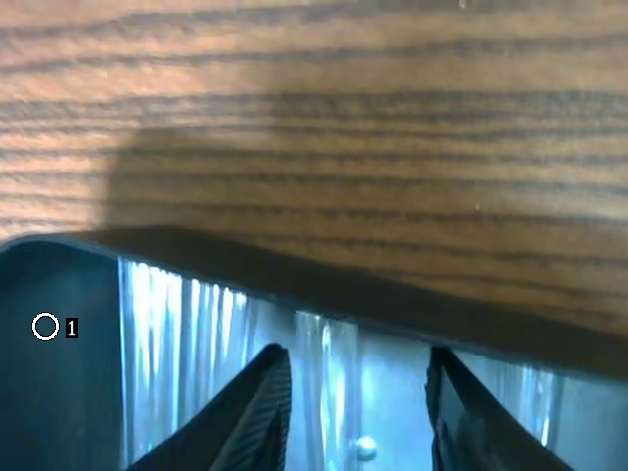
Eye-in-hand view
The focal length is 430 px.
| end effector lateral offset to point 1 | 0.084 m to the left |
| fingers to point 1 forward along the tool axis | 0.010 m |
